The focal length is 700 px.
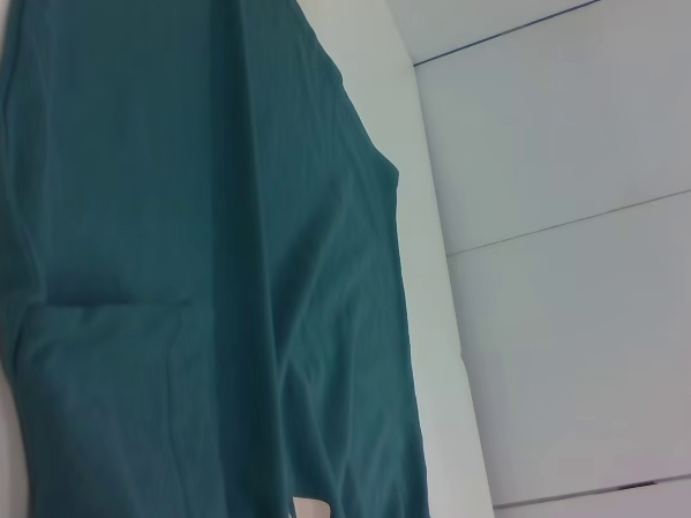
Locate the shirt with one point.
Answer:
(204, 300)

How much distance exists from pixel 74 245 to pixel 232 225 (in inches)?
5.00

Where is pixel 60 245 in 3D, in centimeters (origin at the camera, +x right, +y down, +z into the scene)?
(-10.1, -0.5, 25.0)

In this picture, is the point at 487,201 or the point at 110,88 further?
the point at 487,201

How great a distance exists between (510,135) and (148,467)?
1.001 metres

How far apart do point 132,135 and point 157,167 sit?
20 millimetres

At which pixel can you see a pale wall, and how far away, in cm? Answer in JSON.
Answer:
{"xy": [575, 267], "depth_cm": 102.2}

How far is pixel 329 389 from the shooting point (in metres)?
0.455

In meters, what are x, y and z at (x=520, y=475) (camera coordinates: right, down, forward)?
(0.232, 0.287, 0.936)

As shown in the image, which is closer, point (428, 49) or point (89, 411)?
point (89, 411)

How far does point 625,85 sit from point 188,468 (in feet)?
3.384

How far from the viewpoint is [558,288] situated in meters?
1.018

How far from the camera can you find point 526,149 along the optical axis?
113.3 centimetres

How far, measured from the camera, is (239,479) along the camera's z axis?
315 millimetres

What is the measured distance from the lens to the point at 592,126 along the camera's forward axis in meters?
1.103

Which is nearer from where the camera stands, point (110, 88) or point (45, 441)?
point (45, 441)

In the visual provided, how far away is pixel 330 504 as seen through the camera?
0.388 metres

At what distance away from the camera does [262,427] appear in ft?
1.089

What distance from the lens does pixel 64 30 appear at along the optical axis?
0.286 meters
